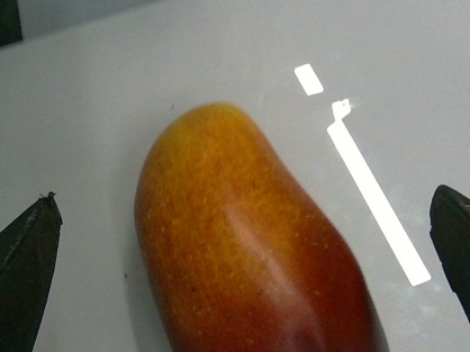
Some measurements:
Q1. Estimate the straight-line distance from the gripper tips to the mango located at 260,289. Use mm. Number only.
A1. 31

